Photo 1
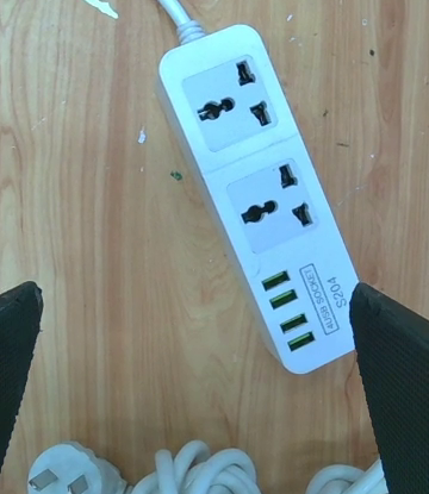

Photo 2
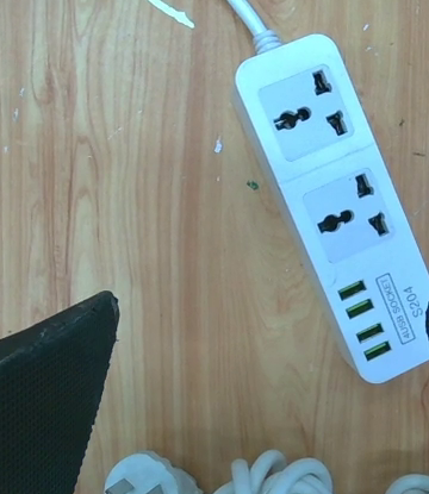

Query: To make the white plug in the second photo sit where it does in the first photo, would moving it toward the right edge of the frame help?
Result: no
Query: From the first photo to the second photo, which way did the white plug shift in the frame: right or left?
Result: right
